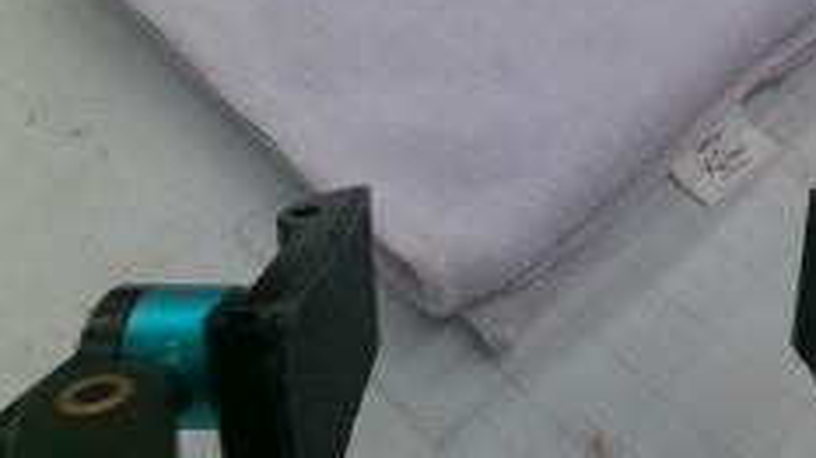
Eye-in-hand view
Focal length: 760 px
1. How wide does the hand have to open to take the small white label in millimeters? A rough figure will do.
16 mm
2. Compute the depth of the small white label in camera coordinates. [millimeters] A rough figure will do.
199 mm
